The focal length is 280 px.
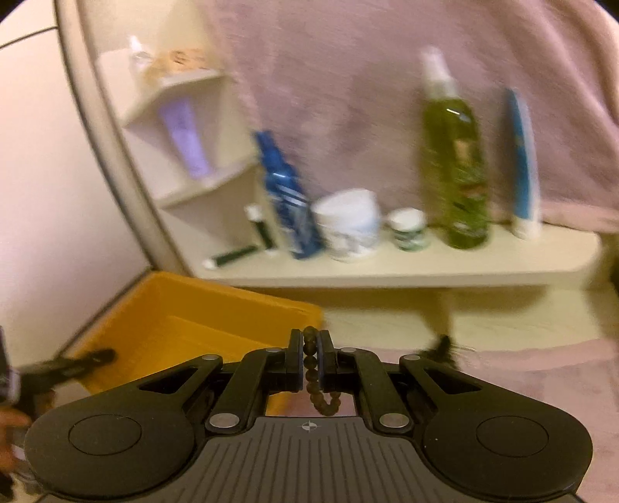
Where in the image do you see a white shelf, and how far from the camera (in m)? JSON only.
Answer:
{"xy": [387, 267], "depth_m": 0.265}

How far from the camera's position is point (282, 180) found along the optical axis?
0.292 metres

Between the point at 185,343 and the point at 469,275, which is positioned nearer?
the point at 469,275

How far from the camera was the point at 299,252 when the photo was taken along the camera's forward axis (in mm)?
332

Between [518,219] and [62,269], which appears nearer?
[518,219]

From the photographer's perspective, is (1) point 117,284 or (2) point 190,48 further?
(1) point 117,284

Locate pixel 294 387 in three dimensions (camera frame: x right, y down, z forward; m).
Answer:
(-0.004, 0.039, 0.088)

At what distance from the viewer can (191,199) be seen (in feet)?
1.298

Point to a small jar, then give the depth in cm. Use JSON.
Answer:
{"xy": [410, 228], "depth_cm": 26.3}

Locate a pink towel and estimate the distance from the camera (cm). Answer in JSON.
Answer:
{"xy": [541, 384], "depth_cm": 18.2}

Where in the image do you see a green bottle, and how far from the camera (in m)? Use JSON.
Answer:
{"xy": [455, 166], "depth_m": 0.208}

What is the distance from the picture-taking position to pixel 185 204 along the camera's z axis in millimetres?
388

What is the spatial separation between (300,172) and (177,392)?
0.944 ft

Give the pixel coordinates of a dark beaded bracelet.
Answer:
(312, 372)

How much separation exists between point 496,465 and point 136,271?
0.618 metres

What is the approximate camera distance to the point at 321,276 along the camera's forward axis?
295mm

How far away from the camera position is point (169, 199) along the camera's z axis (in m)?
0.333

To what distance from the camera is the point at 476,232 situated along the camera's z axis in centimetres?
22.8

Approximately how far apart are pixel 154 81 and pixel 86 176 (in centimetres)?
30.1

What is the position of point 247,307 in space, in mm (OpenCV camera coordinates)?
(-73, 49, 347)

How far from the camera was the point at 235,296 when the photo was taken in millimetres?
348

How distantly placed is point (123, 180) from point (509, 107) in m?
0.585
